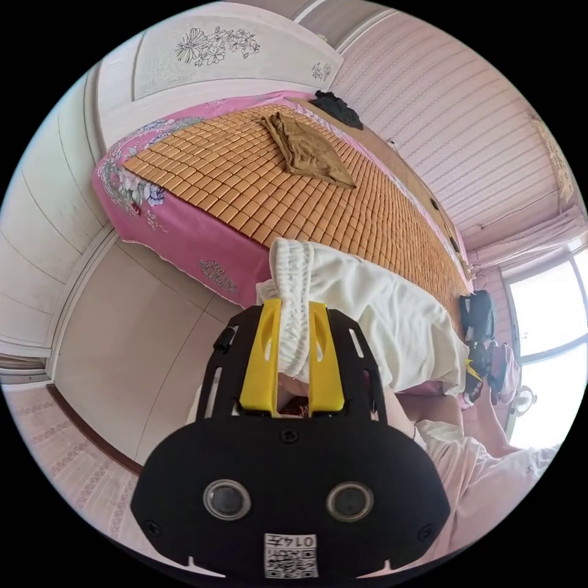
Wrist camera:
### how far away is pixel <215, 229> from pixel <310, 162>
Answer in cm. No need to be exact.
approx. 32 centimetres

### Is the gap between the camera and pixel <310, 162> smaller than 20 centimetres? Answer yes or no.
no

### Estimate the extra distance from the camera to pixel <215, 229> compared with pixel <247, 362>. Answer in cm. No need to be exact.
approx. 19 centimetres

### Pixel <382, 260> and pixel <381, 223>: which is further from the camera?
pixel <381, 223>

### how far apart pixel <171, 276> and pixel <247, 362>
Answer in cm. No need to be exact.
approx. 77 centimetres

